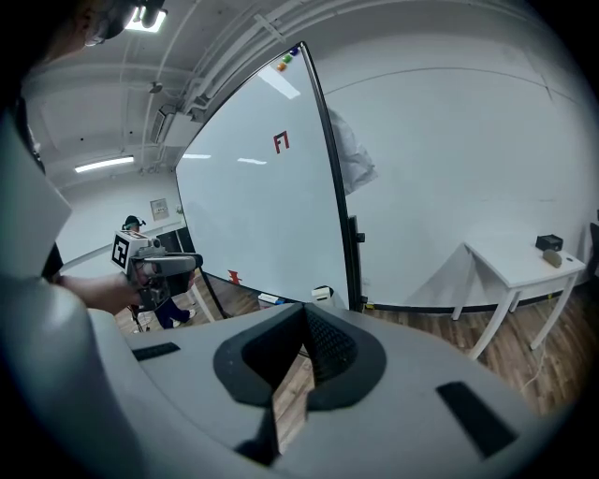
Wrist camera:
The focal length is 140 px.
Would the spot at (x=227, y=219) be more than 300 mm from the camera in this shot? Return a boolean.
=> True
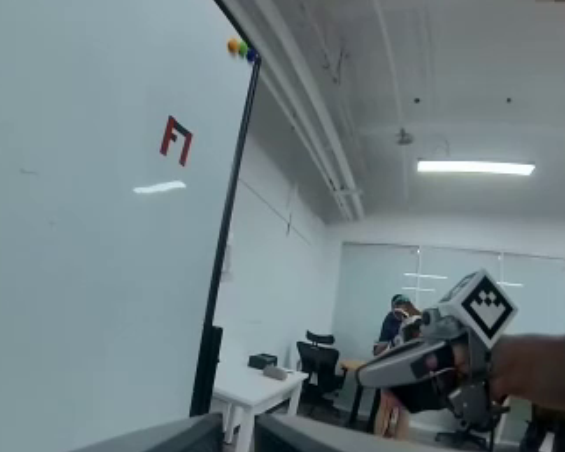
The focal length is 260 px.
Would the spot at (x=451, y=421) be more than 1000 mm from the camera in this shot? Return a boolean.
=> True
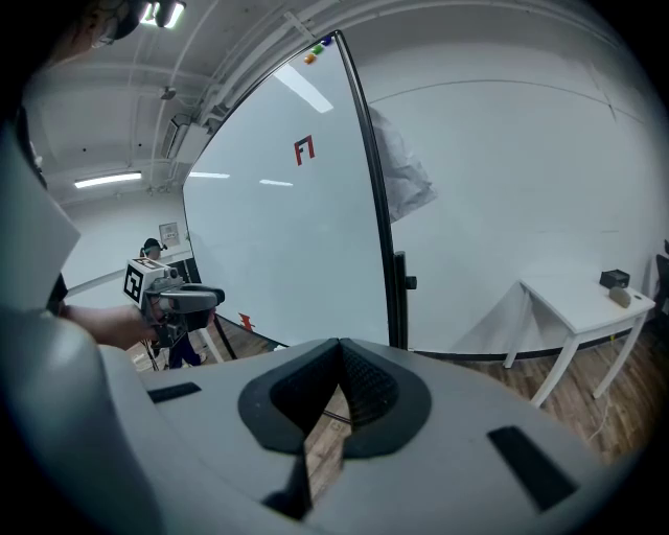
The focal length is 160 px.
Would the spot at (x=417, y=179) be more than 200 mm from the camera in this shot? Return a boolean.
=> True
